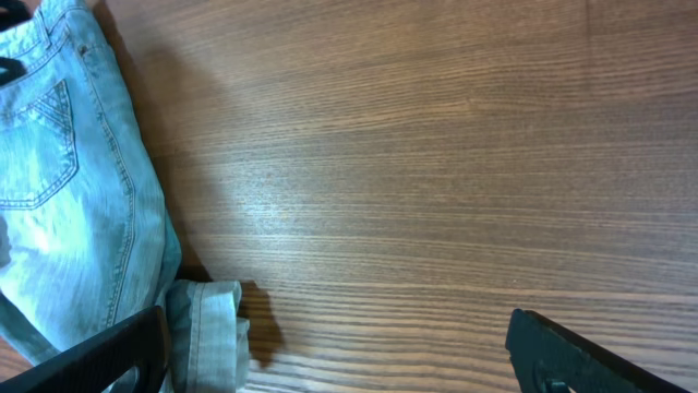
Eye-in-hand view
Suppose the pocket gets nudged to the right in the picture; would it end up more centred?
yes
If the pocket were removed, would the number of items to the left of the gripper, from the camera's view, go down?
yes
